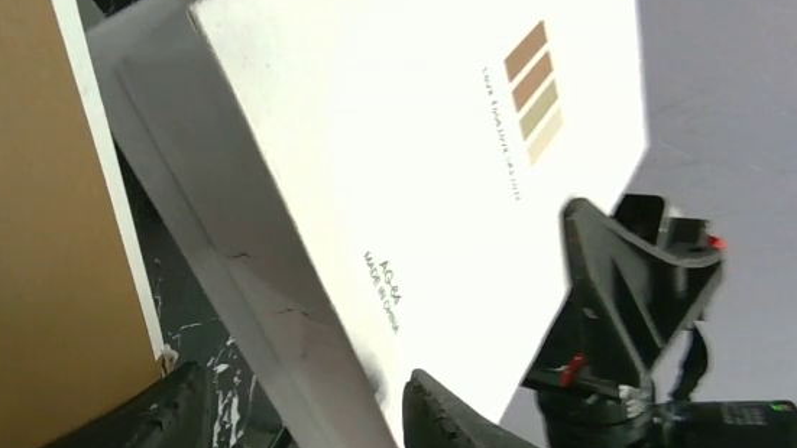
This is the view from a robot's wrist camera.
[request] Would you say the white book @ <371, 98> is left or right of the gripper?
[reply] Right.
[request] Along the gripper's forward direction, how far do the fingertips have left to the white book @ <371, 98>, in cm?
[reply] 4.3 cm.
